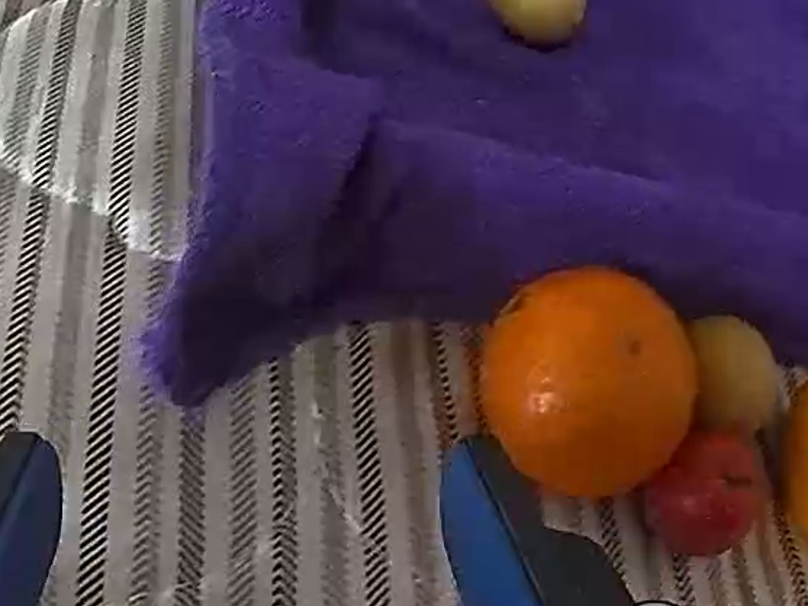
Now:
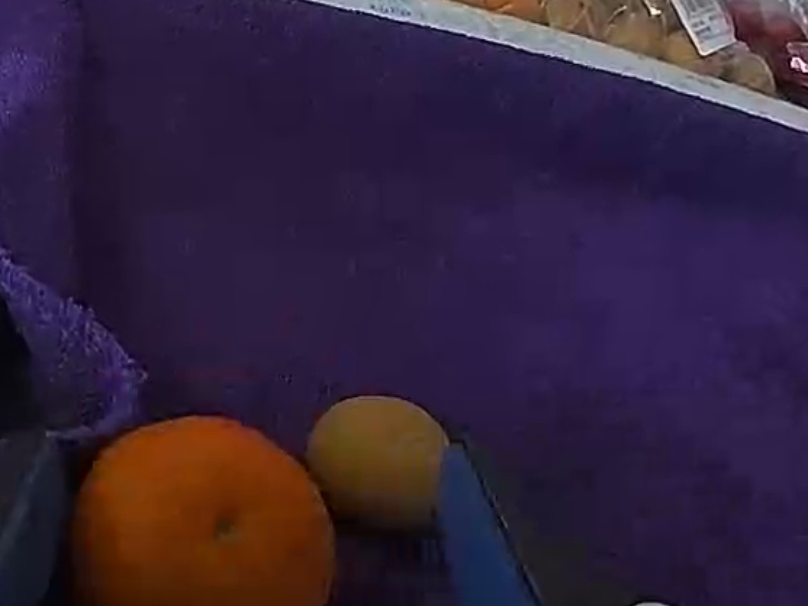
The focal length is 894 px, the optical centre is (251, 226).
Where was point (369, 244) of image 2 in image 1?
out of view
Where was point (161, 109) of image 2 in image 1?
out of view
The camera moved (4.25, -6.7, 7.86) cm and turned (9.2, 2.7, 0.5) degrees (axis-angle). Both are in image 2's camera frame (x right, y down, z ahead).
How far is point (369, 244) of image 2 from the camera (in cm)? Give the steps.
In image 1: out of view, so can't triangulate
Depth ≈ 20.7 cm
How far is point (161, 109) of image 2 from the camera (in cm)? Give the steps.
In image 1: out of view, so can't triangulate
Depth ≈ 20.6 cm
